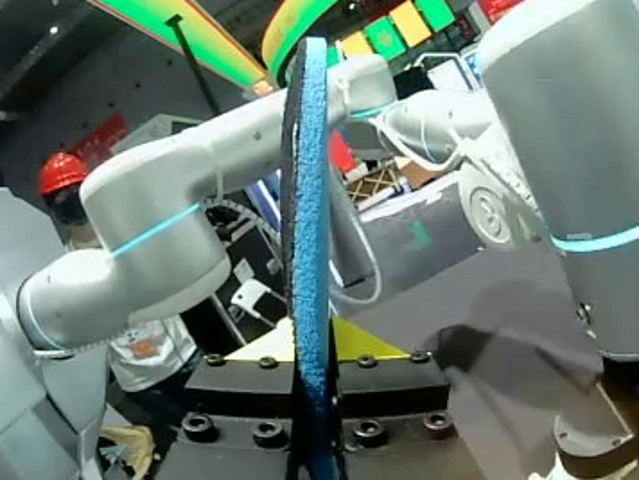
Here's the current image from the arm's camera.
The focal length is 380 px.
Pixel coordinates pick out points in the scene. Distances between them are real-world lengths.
[INFO] pixel <0, 67> → pixel <191, 67> length: 13.1 ft.
[INFO] camera depth of pixel <521, 302>: 2.3 ft.
[INFO] deeper of pixel <191, 67> and pixel <173, 290>: Pixel <191, 67>.
[INFO] camera depth of pixel <106, 78>: 21.3 ft.
[INFO] depth margin pixel <72, 60> over pixel <0, 67>: 3.6 ft.
[INFO] pixel <255, 29> depth estimate: 23.8 ft.
